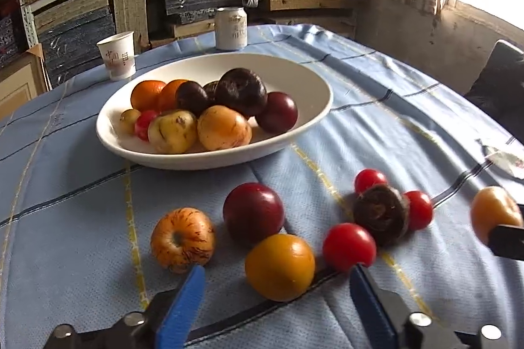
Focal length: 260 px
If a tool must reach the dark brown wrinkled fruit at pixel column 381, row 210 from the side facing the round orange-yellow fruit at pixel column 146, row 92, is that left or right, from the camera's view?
left

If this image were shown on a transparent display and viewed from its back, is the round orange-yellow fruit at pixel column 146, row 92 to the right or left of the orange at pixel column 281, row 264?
right

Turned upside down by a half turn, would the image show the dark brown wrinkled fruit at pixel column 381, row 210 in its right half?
no

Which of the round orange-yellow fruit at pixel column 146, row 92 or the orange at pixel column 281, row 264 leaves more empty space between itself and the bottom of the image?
the round orange-yellow fruit

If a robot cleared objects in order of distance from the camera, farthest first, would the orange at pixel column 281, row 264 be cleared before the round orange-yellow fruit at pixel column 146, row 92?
no

